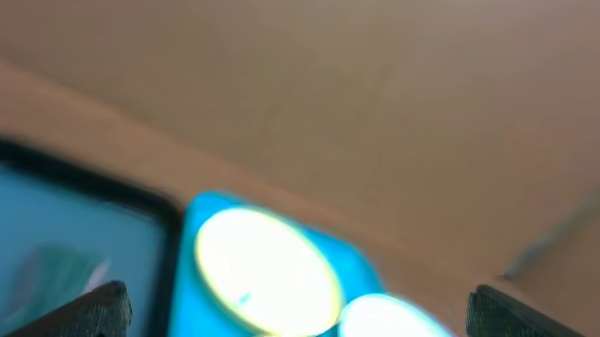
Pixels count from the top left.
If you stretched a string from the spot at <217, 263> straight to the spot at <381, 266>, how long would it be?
331mm
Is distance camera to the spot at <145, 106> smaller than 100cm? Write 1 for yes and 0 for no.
1
